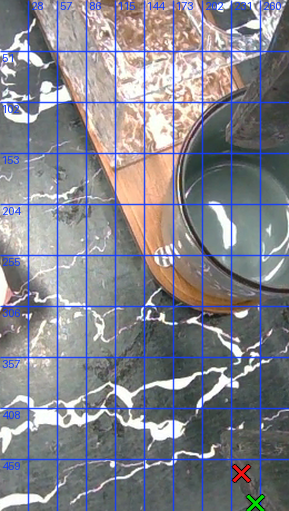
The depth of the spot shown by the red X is 11.9 centimetres.
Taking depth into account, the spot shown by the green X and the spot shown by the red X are 1.1 centimetres apart.
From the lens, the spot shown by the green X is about 10.8 centimetres away.
